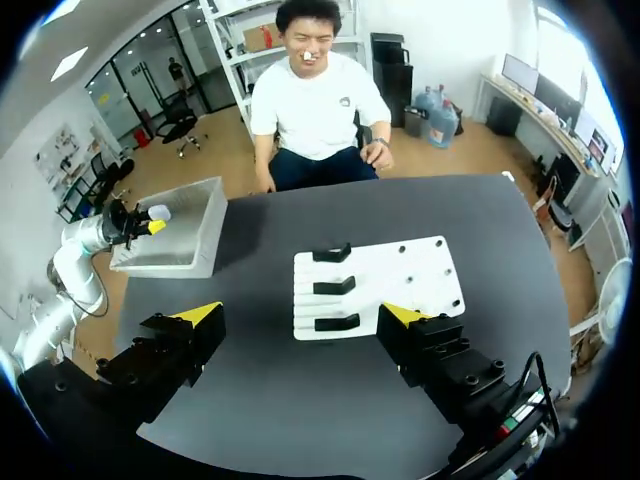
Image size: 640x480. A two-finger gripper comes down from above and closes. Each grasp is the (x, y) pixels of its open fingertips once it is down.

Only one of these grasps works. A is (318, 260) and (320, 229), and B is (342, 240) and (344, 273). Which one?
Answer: B

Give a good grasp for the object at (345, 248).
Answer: [[331, 248], [333, 268]]

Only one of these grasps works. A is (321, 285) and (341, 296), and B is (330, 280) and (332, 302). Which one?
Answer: B

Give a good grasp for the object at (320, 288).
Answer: [[333, 279], [335, 302]]

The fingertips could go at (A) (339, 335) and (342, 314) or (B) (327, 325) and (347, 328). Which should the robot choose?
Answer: A

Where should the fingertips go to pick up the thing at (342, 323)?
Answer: [[336, 313], [338, 338]]

